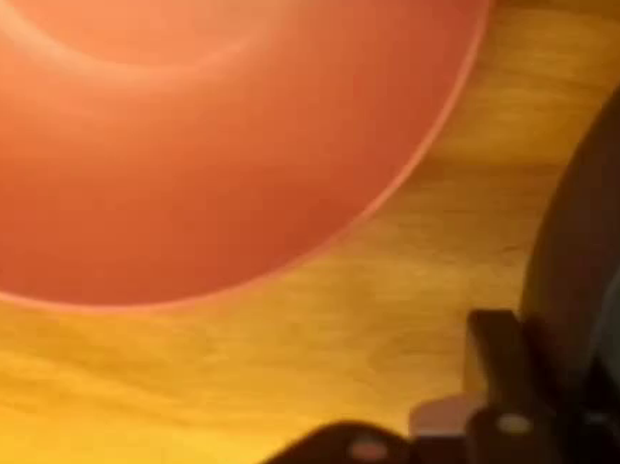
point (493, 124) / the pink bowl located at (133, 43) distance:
9.9 cm
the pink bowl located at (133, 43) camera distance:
27.9 cm
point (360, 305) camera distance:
30.6 cm
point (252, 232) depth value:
24.5 cm
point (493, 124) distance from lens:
27.9 cm
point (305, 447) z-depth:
12.0 cm
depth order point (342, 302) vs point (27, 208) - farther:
Point (342, 302)
